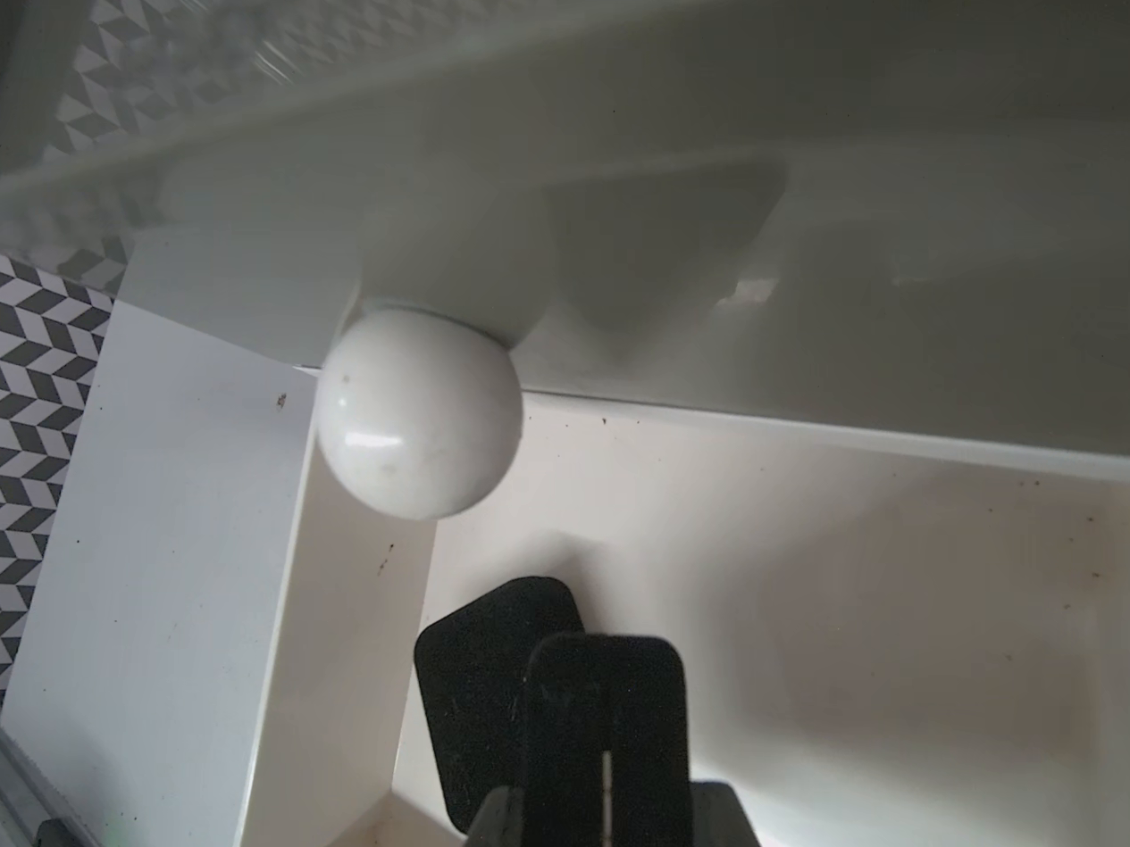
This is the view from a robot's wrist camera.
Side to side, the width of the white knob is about 2.7 centimeters.
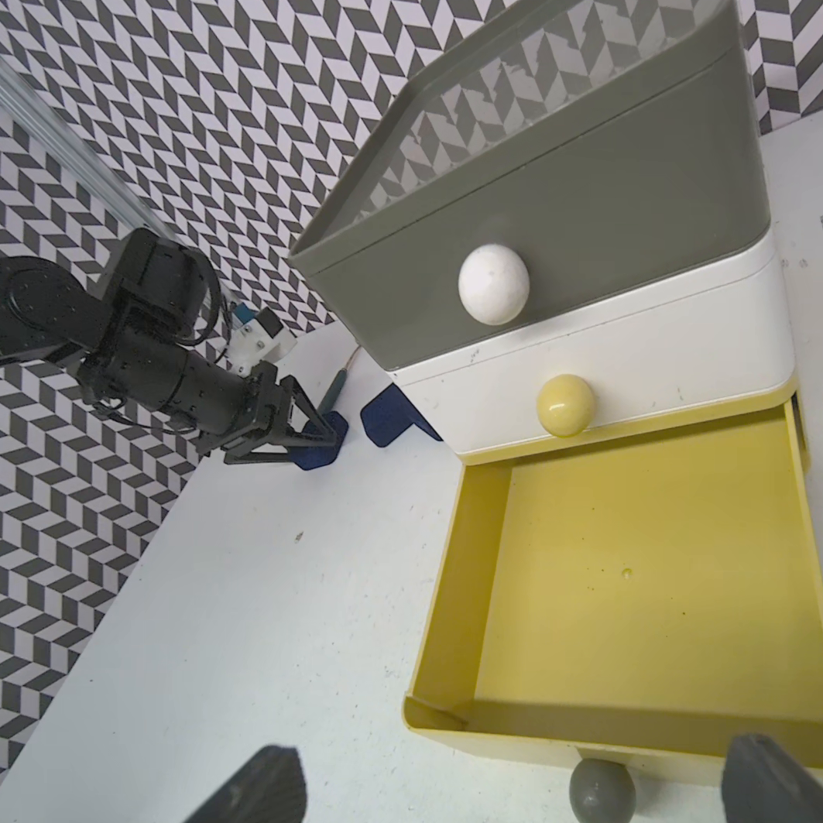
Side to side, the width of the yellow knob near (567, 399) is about 2.8 centimeters.
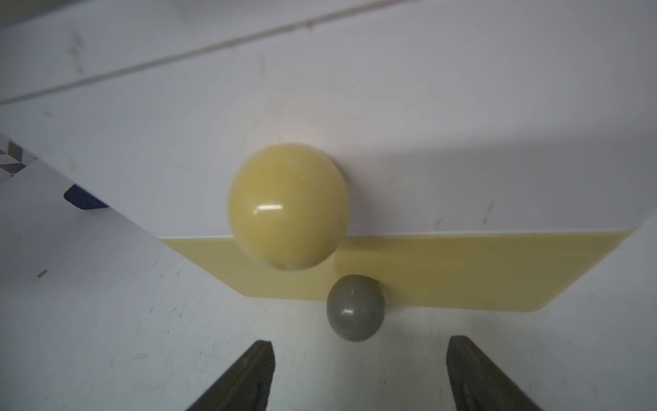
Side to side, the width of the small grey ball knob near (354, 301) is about 2.7 centimeters.
